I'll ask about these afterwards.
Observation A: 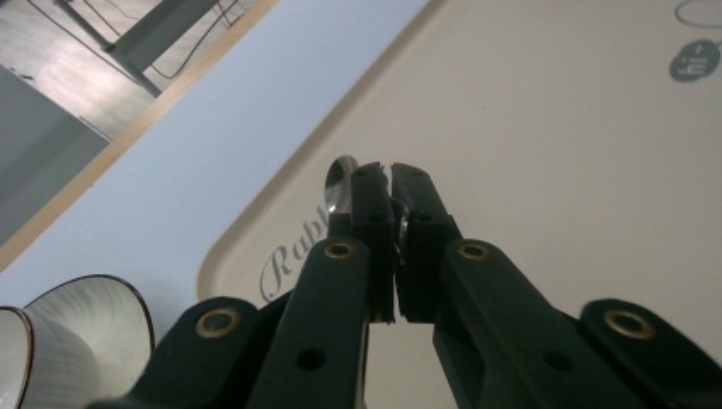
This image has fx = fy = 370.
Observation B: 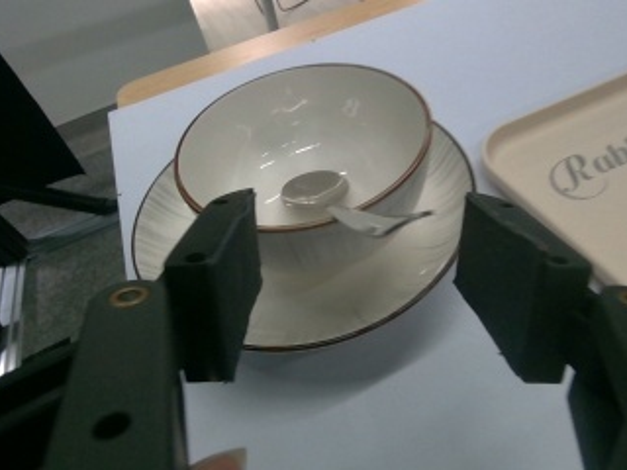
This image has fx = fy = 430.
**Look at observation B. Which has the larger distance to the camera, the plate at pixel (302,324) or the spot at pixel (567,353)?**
plate at pixel (302,324)

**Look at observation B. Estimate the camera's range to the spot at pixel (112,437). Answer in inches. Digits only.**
2.1

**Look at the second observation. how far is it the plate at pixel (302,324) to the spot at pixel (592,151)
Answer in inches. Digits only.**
7.9

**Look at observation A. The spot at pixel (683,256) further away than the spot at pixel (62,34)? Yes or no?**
No.

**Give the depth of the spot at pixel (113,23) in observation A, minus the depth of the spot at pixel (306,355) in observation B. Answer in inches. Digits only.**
100.5

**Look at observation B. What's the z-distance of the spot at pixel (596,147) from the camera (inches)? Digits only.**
9.7

